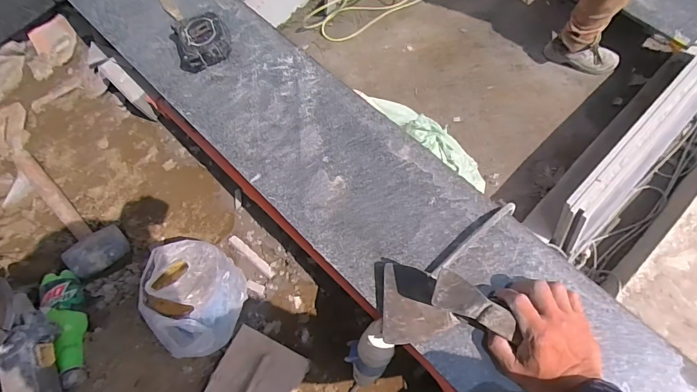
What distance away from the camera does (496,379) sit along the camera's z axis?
456 mm

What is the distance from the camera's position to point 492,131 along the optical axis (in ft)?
5.523

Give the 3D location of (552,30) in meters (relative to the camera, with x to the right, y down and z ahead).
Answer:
(0.992, -0.801, 1.868)

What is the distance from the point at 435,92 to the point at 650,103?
82.3 centimetres

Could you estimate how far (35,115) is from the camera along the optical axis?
899 millimetres

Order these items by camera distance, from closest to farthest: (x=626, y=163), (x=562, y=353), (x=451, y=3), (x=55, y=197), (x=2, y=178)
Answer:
(x=562, y=353), (x=55, y=197), (x=2, y=178), (x=626, y=163), (x=451, y=3)

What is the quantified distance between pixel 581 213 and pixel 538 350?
3.267 ft

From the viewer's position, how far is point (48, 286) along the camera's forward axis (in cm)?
64.6

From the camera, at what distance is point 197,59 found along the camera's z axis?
630 millimetres

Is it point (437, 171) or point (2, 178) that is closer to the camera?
point (437, 171)

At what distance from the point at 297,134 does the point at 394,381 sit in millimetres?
438

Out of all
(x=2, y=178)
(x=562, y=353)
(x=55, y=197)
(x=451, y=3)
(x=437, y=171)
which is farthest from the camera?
(x=451, y=3)

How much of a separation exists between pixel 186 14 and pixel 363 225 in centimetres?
50.6

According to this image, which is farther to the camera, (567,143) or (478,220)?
(567,143)

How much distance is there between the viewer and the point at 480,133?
168.2 cm

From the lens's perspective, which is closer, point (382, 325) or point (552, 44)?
point (382, 325)

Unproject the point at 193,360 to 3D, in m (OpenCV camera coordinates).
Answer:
(-0.254, 0.269, 0.642)

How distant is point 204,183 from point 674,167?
6.715 feet

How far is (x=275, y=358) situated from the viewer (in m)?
0.649

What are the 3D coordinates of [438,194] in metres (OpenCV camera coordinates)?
(0.125, -0.002, 0.535)

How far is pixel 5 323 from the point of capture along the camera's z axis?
20.04 inches

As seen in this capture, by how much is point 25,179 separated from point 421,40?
1662 millimetres

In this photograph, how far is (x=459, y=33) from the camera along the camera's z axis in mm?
1901
